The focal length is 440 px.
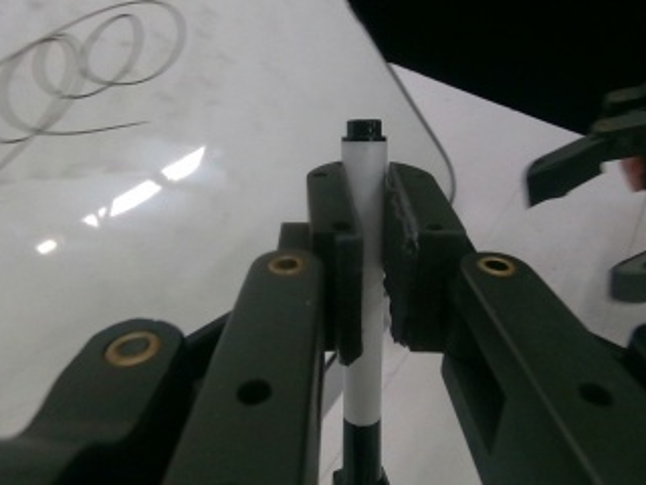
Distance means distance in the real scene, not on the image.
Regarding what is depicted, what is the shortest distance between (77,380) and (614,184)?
441 mm

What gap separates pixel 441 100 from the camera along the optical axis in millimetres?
469

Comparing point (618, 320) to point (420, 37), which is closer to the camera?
point (618, 320)

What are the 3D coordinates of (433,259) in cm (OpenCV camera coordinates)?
(2.2, 0.3, 8.6)

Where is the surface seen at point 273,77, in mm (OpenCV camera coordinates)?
(-26, -88, 236)

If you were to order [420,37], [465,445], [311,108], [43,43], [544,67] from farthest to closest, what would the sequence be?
[420,37] > [544,67] > [311,108] > [465,445] > [43,43]

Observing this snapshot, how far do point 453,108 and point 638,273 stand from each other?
33.0 cm

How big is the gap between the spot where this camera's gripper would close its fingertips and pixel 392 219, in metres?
0.009

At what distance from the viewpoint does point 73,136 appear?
17.3cm

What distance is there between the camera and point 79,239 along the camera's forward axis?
6.54 inches

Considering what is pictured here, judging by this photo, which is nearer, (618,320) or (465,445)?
(465,445)

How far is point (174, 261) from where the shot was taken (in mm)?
184

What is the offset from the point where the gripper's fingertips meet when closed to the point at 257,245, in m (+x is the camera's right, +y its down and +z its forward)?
(-0.039, 0.006, 0.101)

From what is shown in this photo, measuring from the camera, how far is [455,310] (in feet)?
0.276

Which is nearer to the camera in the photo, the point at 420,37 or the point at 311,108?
the point at 311,108

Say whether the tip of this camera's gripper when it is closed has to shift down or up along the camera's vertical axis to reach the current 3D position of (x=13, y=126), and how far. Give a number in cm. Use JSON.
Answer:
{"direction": "up", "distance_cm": 3.8}

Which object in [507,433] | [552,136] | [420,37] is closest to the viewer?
[507,433]

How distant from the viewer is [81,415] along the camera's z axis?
5.3 cm

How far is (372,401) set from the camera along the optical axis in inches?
4.28

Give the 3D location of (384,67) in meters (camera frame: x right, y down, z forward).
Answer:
(0.042, -0.118, 0.293)

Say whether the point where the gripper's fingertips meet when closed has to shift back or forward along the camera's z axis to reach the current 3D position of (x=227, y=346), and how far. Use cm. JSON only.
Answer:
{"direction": "back", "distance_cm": 4.6}

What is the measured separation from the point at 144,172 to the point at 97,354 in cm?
13.6

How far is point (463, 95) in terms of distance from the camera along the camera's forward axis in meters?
0.477

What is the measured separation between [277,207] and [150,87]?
0.254ft

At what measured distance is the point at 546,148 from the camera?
1.349 feet

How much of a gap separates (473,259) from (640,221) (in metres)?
0.355

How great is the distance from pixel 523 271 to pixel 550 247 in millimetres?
277
